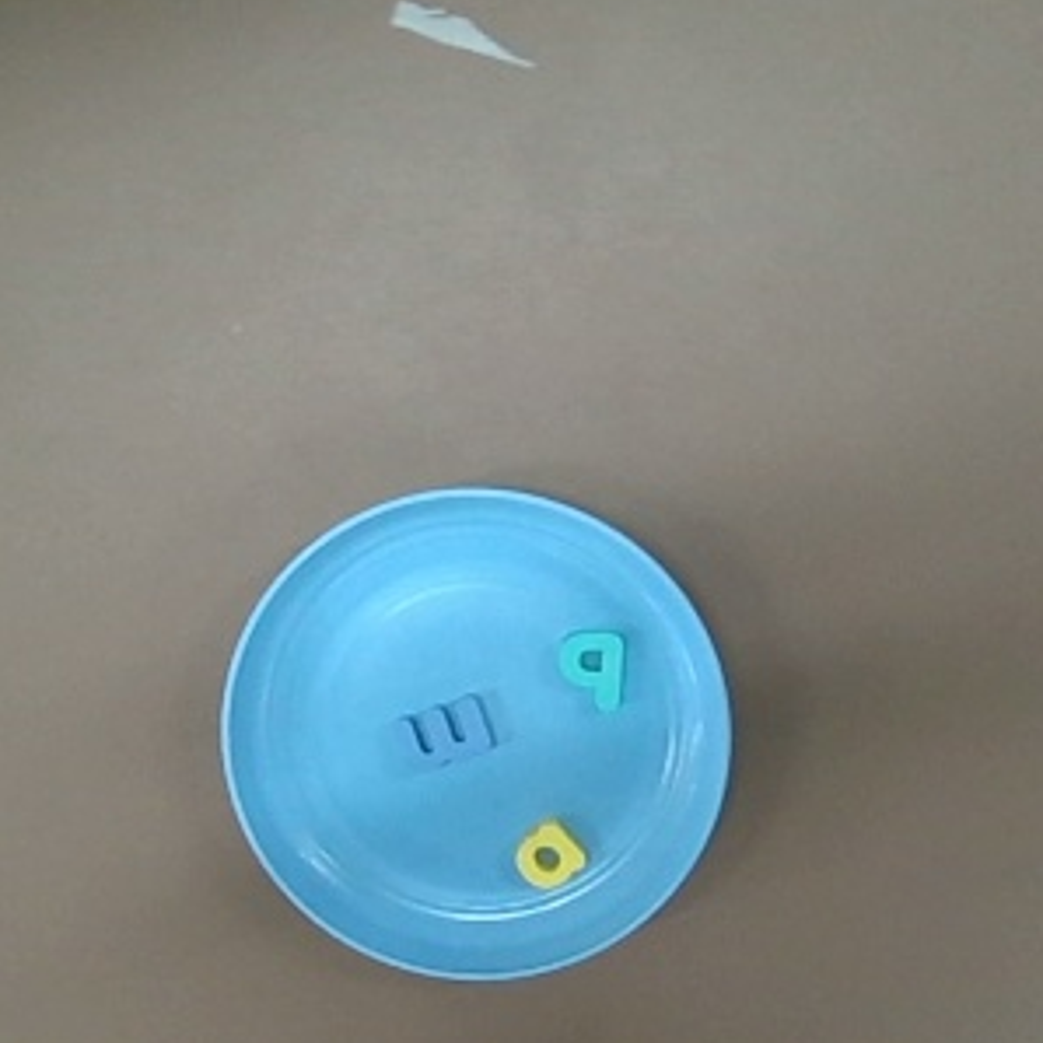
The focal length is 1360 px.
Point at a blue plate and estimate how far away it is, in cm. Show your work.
Location: (477, 698)
Endpoints: (300, 557), (654, 911)
Size in the image = √((654 - 300)² + (911 - 557)²) = 501 px
Physical size ≈ 19.6 cm
Distance from the camera = focal length × physical size / size in the image = 1360 × 19.6 / 501 = 53.2 cm
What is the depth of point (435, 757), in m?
0.55
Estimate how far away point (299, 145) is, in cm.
51.1
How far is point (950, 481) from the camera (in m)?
0.52
